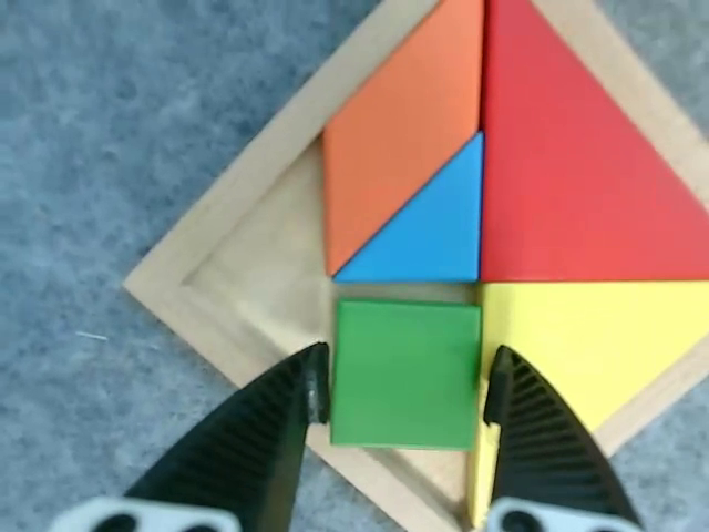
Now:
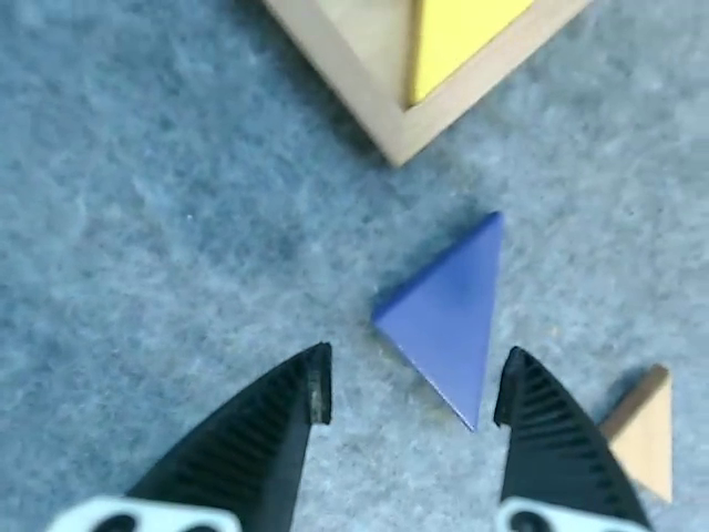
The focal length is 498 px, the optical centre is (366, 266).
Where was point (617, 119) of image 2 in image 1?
[686, 494]
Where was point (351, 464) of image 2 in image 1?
out of view
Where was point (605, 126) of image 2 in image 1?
[673, 502]
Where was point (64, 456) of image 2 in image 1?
out of view
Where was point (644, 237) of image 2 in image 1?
out of view
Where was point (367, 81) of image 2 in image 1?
[432, 501]
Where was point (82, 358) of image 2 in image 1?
out of view
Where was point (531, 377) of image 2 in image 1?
on the gripper
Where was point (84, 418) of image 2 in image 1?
out of view
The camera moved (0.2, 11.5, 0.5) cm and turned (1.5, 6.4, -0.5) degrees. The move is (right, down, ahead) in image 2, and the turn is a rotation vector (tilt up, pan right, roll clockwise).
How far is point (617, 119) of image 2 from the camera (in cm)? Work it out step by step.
In image 1: (686, 494)
Lens distortion: small
Without the rotation = (686, 494) rotated by (-1.5, -6.4, 0.5) degrees = (614, 498)
Shift in y = 498 - 119 = 379 px
Pixels from centre = 498 - 266 = 232 px
Depth = (focal length * move down - pixels from centre * move ahead) / shift = (498 * 11.5 - 232 * 0.5) / 379 = (5727 - 116) / 379 = 5611 / 379 = 14.8 cm
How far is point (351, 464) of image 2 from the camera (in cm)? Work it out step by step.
In image 1: out of view, so can't triangulate
Depth by eye: about 15.7 cm
